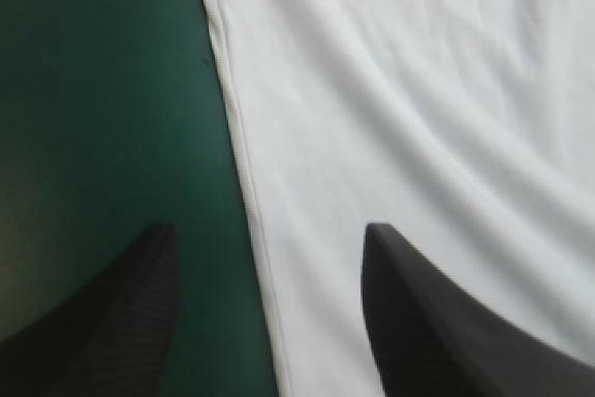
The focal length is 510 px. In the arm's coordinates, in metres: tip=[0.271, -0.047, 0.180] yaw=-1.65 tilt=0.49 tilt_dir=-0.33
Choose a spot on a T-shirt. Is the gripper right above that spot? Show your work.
T-shirt: pixel (408, 58)
Spot straight below the gripper: (243, 225)
Gap right in the picture ≈ 0.077 m
Gap up in the picture ≈ 0.073 m
Picture right, in the arm's axes = (cos(yaw), sin(yaw)) = (cos(-1.65), sin(-1.65)) = (-0.079, -0.997)
Picture up, in the arm's axes = (-sin(yaw), cos(yaw)) = (0.997, -0.079)
Move = gap right * picture right + gap up * picture up = 0.077 * (-0.079, -0.997) + 0.073 * (0.997, -0.079) = (0.067, -0.083) m
Target = tip + move = (0.271, -0.047) + (0.067, -0.083) = (0.338, -0.130) m
Length of the move = sqrt(0.067^2 + (-0.083)^2) = 0.107 m
Lined up (within 0.02 m)? 0.107 >= 0.02, so no
